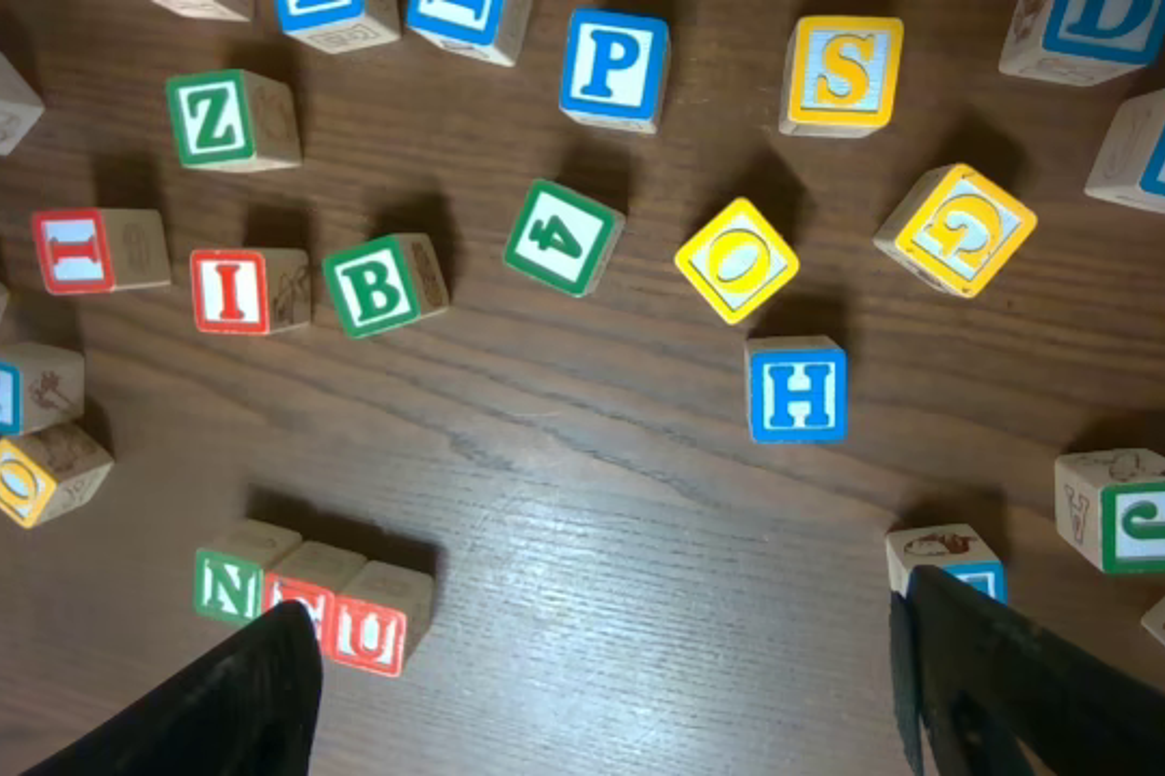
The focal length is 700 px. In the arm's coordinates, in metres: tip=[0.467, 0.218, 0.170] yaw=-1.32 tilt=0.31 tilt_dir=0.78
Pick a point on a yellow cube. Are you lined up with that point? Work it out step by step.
Yellow cube: at (954, 229)
Spot straight below the gripper: (663, 401)
Gap right in the picture ≈ 0.088 m
Gap up in the picture ≈ 0.061 m
Picture right, in the arm's axes = (cos(yaw), sin(yaw)) = (cos(-1.32), sin(-1.32)) = (0.248, -0.969)
Picture up, in the arm's axes = (-sin(yaw), cos(yaw)) = (0.969, 0.248)
Move = gap right × picture right + gap up × picture up = 0.088 × (0.248, -0.969) + 0.061 × (0.969, 0.248) = (0.081, -0.070) m
New position = tip + move = (0.467, 0.218) + (0.081, -0.070) = (0.548, 0.148) m
Length of the move = √(0.081² + (-0.070)²) = 0.107 m
Lined up (within 0.02 m)? 0.107 ≥ 0.02, so no
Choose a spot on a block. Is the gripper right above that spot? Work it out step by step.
Block: at (620, 42)
Spot straight below the gripper: (663, 401)
Gap right in the picture ≈ -0.013 m
Gap up in the picture ≈ 0.118 m
Picture right, in the arm's axes = (cos(yaw), sin(yaw)) = (cos(-1.32), sin(-1.32)) = (0.248, -0.969)
Picture up, in the arm's axes = (-sin(yaw), cos(yaw)) = (0.969, 0.248)
Move = gap right × picture right + gap up × picture up = -0.013 × (0.248, -0.969) + 0.118 × (0.969, 0.248) = (0.111, 0.042) m
New position = tip + move = (0.467, 0.218) + (0.111, 0.042) = (0.578, 0.260) m
Length of the move = √(0.111² + 0.042²) = 0.119 m
Lined up (within 0.02 m)? 0.119 ≥ 0.02, so no
